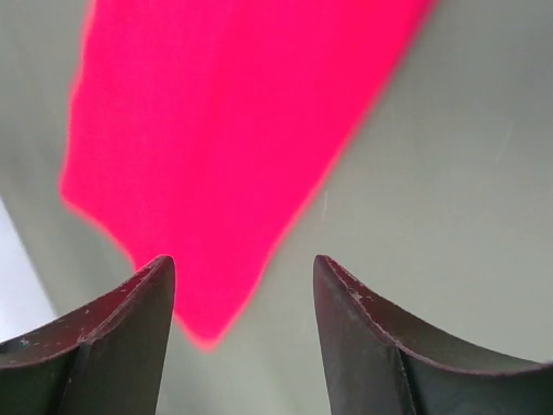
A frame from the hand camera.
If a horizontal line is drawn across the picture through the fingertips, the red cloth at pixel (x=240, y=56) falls above it.
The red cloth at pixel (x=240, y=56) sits 0.146m from the gripper's fingertips.
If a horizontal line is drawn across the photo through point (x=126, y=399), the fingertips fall above it.
